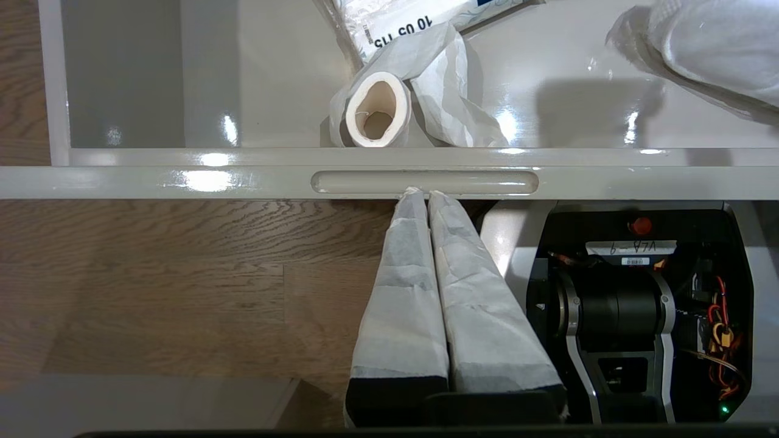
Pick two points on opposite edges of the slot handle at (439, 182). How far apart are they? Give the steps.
Real size ≈ 12.7 cm
Edge pixels: (311, 182), (538, 182)
Size in the image = 538 − 311 = 227 px
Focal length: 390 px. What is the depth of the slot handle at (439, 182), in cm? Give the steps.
Depth = focal length × real size / size in the image = 390 × 12.7 / 227 = 21.8 cm
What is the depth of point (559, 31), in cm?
40.9
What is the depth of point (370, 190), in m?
0.223
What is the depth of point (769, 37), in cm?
38.3
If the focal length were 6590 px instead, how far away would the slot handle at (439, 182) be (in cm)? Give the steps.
Depth = focal length × real size / size in the image = 6590 × 12.7 / 227 = 368.7 cm
